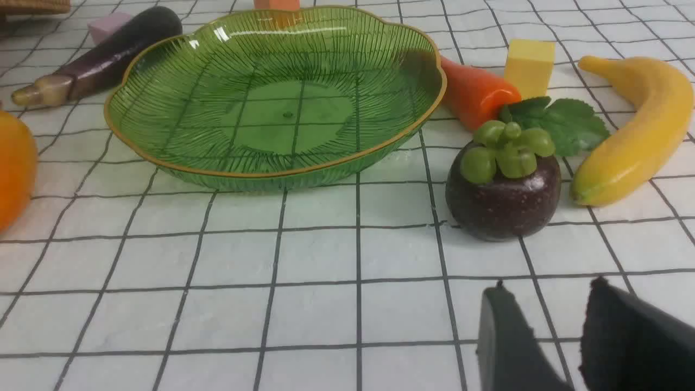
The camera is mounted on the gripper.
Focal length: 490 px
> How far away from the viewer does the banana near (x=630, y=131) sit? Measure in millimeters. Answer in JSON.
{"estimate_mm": 318}
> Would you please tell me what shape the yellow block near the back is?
The yellow block is shaped like a cube.
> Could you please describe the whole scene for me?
Several pieces of toy-like produce, including a banana, an eggplant and a mangosteen, are spread around a green dish on a white cloth with dark grid lines. A few colored blocks sit towards the back. Dark gripper fingers reach in from the bottom right.
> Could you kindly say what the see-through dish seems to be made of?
It seems to be made of clear tinted glass or plastic.
